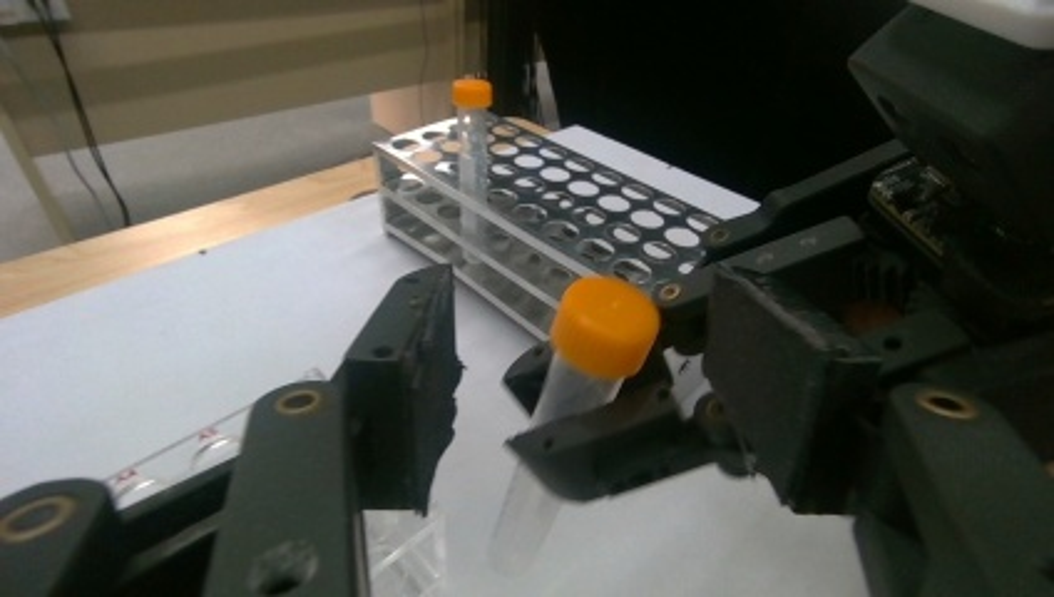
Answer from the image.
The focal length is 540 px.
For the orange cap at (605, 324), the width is 19 millimetres.
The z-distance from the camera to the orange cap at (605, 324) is 105 millimetres.
